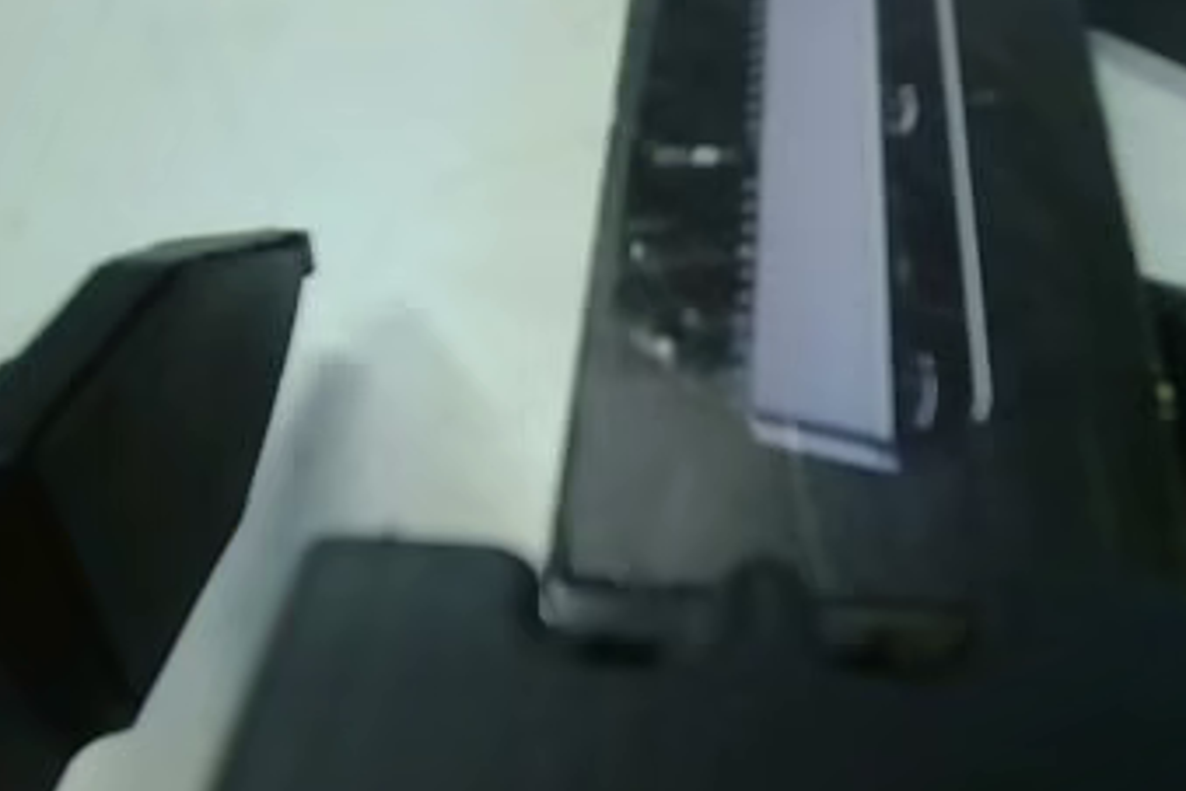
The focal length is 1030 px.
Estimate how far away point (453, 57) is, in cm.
15.5
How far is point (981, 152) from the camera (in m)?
0.111
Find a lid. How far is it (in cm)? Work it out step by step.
Location: (851, 194)
Opposite edges: (598, 232), (1133, 252)
Size in the image = √((1133 − 598)² + (252 − 232)²) = 535 px
True size ≈ 5.3 cm
Depth = focal length × true size ÷ size in the image = 1030 × 5.3 ÷ 535 = 10.2 cm
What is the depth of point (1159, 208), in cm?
14.1
